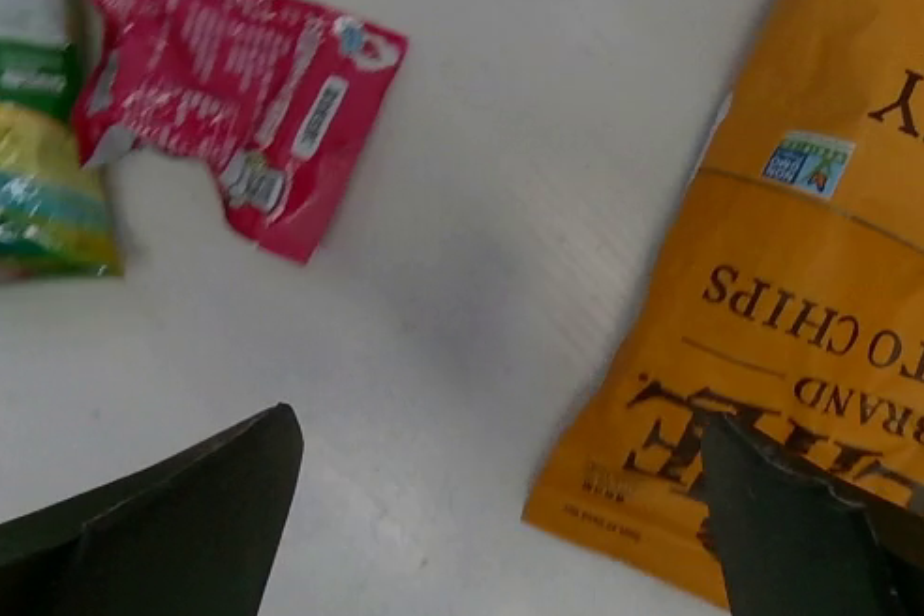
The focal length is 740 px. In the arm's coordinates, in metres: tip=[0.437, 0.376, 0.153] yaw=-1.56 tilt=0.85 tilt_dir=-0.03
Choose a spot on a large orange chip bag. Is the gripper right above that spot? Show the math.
Large orange chip bag: pixel (887, 243)
Where the gripper would land: (498, 379)
Gap right in the image ≈ 0.121 m
Gap up in the image ≈ 0.047 m
Image right, in the arm's axes = (cos(yaw), sin(yaw)) = (cos(-1.56), sin(-1.56)) = (0.011, -1.000)
Image up, in the arm's axes = (-sin(yaw), cos(yaw)) = (1.000, 0.011)
Move = gap right · image right + gap up · image up = 0.121 · (0.011, -1.000) + 0.047 · (1.000, 0.011) = (0.048, -0.120) m
Goal = tip + move = (0.437, 0.376) + (0.048, -0.120) = (0.485, 0.256) m
Distance to move = √(0.048² + (-0.120)²) = 0.129 m
Lined up (within 0.02 m)? 0.129 ≥ 0.02, so no
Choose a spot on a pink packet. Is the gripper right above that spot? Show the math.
Pink packet: pixel (230, 83)
Where the gripper would land: (498, 379)
Gap right in the image ≈ -0.089 m
Gap up in the image ≈ 0.100 m
Image right, in the arm's axes = (cos(yaw), sin(yaw)) = (cos(-1.56), sin(-1.56)) = (0.011, -1.000)
Image up, in the arm's axes = (-sin(yaw), cos(yaw)) = (1.000, 0.011)
Move = gap right · image right + gap up · image up = -0.089 · (0.011, -1.000) + 0.100 · (1.000, 0.011) = (0.099, 0.090) m
Goal = tip + move = (0.437, 0.376) + (0.099, 0.090) = (0.536, 0.466) m
Distance to move = √(0.099² + 0.090²) = 0.134 m
Lined up (within 0.02 m)? 0.134 ≥ 0.02, so no
